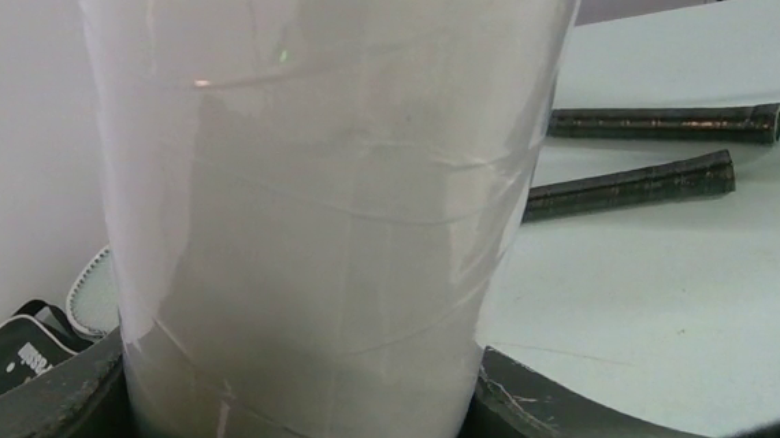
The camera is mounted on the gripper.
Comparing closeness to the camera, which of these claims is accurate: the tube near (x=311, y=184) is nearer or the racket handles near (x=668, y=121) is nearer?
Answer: the tube is nearer
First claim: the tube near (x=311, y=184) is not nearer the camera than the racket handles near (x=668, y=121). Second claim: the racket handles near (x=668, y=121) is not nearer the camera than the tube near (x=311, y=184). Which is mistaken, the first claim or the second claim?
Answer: the first claim
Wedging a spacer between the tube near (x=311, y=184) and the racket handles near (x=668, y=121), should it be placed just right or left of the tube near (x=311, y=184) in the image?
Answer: right
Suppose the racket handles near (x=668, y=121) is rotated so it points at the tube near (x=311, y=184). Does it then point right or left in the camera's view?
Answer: left
